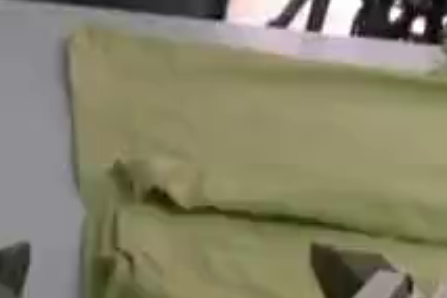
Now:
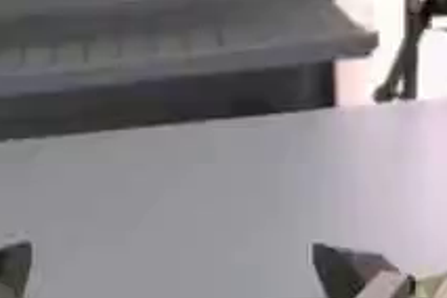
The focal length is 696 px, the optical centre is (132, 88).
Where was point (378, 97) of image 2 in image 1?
[274, 27]
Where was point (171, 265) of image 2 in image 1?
out of view
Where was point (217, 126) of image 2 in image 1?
[82, 16]
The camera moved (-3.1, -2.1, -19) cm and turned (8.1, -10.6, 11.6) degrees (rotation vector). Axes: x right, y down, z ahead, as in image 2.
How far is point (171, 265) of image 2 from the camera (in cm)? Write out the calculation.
Same point in image 1: out of view, so can't triangulate
Estimated depth: about 47.3 cm
